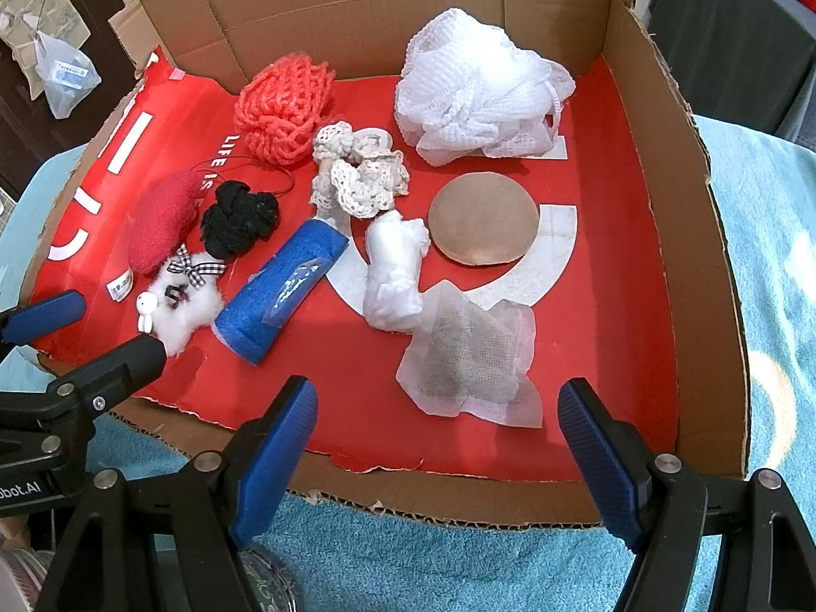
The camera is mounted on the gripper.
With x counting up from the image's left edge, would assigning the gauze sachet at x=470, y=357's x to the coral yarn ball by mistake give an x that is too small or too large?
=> too large
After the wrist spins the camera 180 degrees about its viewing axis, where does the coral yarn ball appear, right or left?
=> right
